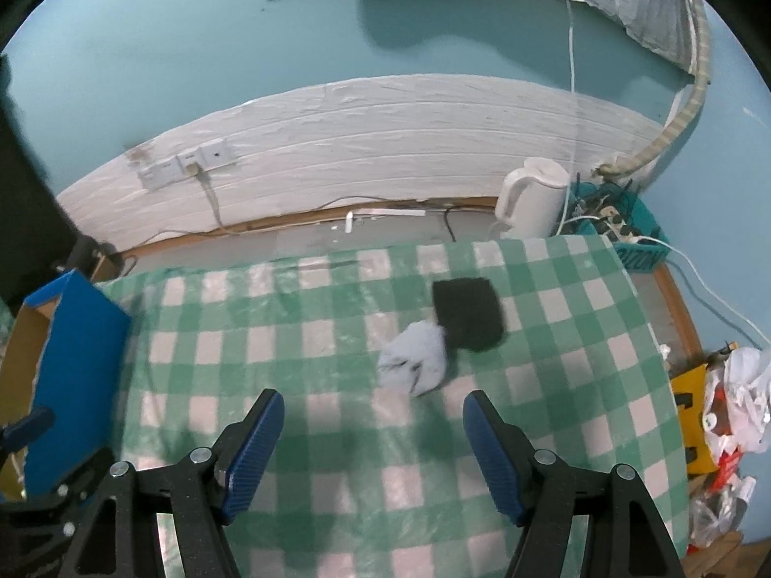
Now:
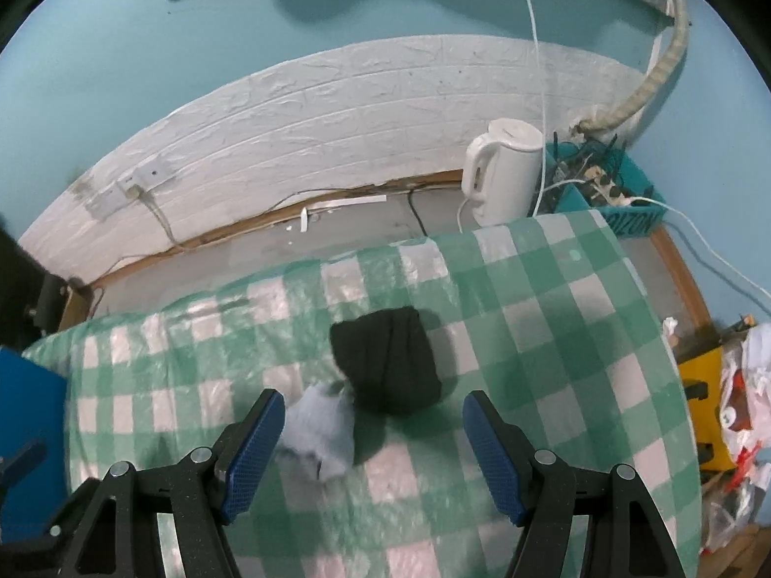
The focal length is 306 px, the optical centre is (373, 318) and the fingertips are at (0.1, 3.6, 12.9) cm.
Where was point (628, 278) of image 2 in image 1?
[626, 284]
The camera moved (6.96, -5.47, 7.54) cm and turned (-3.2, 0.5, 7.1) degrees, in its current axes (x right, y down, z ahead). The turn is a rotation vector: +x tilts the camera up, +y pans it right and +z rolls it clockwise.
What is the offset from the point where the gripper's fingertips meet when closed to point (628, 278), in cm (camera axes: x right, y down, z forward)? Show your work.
In image 1: (626, 284)
Lens distortion: too large to triangulate
Depth by eye ≈ 18.2 cm
Right of the camera ≈ 20.7 cm
Down from the camera ≈ -3.2 cm
Offset = (right, down, depth) − fingertips = (20.7, -3.2, 18.2) − (0.1, 3.6, 12.9) = (20.6, -6.8, 5.3) cm
If I closed now, would that point be between the fingertips? no
